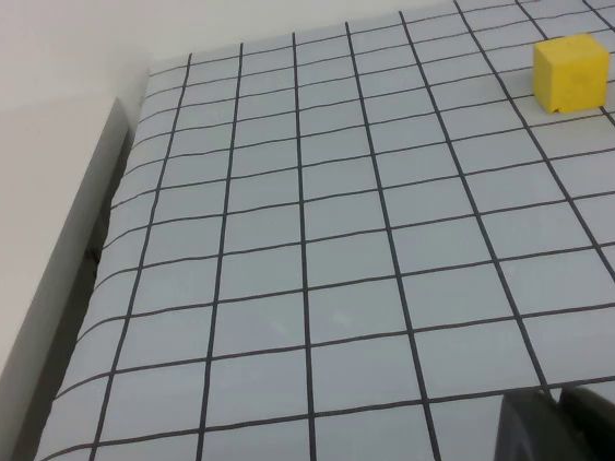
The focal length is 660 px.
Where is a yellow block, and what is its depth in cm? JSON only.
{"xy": [571, 64], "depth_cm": 39.9}
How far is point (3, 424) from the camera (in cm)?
35.4
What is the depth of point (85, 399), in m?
0.310
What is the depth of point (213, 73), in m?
0.569
